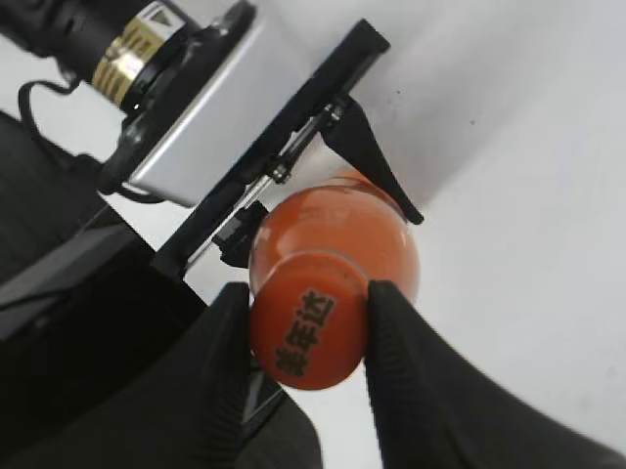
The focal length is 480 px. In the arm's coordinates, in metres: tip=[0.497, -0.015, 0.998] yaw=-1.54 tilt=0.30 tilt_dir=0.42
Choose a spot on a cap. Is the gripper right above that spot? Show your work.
Cap: at (304, 334)
Going straight down, the gripper lands at: (310, 317)
Error right in the image ≈ -0.001 m
Error up in the image ≈ -0.001 m
Image right, in the arm's axes = (cos(yaw), sin(yaw)) = (cos(-1.54), sin(-1.54)) = (0.031, -1.000)
Image up, in the arm's axes = (-sin(yaw), cos(yaw)) = (1.000, 0.031)
Move = error right · image right + error up · image up = -0.001 · (0.031, -1.000) + (-0.001) · (1.000, 0.031) = (-0.001, 0.001) m
Goal = tip + move = (0.497, -0.015) + (-0.001, 0.001) = (0.496, -0.014) m
Length of the move = √((-0.001)² + 0.001²) = 0.001 m
Lined up (within 0.02 m)? 0.001 < 0.02, so yes
